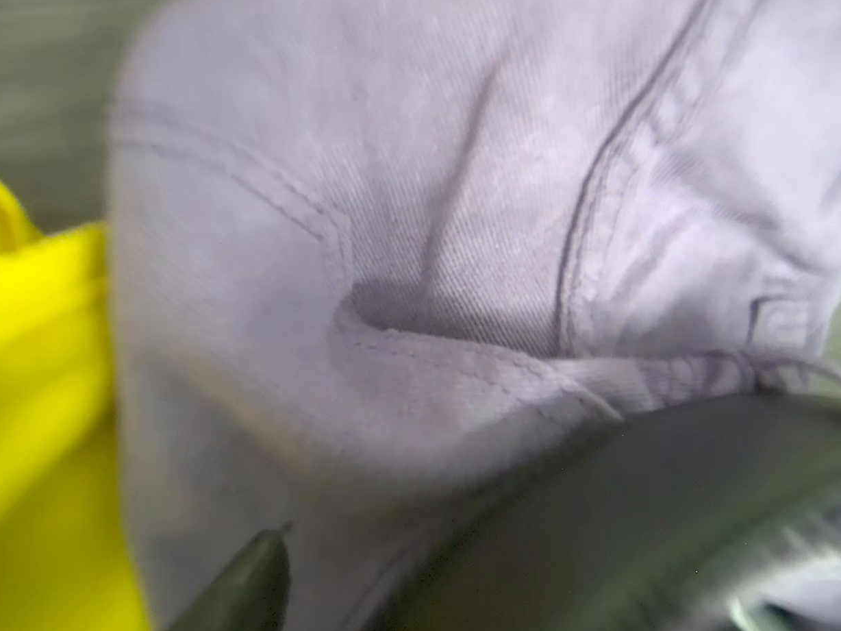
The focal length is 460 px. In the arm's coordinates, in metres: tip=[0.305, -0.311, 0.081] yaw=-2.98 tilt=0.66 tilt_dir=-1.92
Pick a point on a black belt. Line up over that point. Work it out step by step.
Black belt: pixel (626, 529)
Going straight down, the gripper lands at: (375, 476)
Error right in the image ≈ 0.018 m
Error up in the image ≈ 0.014 m (measured parallel to the ground, though from here the point appears below the landing spot)
Image right, in the arm's axes = (cos(yaw), sin(yaw)) = (cos(-2.98), sin(-2.98)) = (-0.987, -0.161)
Image up, in the arm's axes = (-sin(yaw), cos(yaw)) = (0.161, -0.987)
Move = error right × image right + error up × image up = 0.018 × (-0.987, -0.161) + 0.014 × (0.161, -0.987) = (-0.016, -0.017) m
New position = tip + move = (0.305, -0.311) + (-0.016, -0.017) = (0.289, -0.328) m
Distance to move = √((-0.016)² + (-0.017)²) = 0.023 m
Lined up to begin with (within 0.02 m)? 0.023 ≥ 0.02, so no
